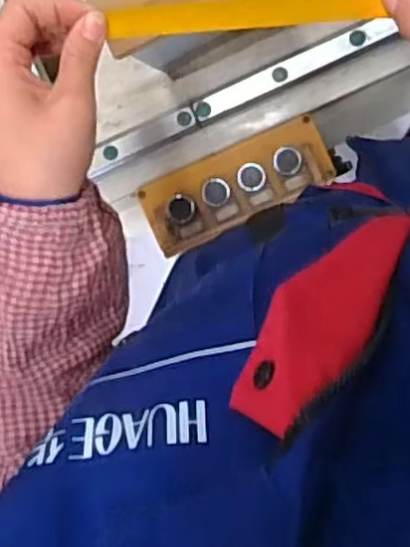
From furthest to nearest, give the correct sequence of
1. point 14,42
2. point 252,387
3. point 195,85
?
point 195,85 > point 14,42 > point 252,387

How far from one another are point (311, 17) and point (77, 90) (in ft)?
0.44

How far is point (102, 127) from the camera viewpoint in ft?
2.31

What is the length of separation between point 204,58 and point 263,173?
15.3 centimetres

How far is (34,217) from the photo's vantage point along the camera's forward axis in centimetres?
35.2

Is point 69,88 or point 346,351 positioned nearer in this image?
point 346,351

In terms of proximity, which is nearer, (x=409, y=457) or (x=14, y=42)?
(x=409, y=457)

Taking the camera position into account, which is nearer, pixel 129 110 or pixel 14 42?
pixel 14 42

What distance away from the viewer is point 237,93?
0.66m

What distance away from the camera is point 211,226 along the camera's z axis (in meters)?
0.70

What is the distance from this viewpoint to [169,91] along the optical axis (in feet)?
2.26

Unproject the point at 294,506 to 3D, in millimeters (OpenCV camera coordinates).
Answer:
(27, 70, 221)

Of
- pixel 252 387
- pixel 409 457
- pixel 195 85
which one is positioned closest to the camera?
pixel 409 457

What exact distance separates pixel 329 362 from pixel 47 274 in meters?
0.16

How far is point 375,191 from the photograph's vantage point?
1.740 ft

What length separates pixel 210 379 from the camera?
0.969 feet

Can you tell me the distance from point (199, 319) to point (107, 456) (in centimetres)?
7.6

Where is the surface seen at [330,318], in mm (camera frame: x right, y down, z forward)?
(50, 17, 279)

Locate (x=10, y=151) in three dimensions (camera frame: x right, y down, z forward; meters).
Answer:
(-0.097, -0.061, 0.347)

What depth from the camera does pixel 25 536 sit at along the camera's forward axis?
26.9cm

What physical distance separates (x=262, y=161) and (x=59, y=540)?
19.03 inches

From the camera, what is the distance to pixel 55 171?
352 mm
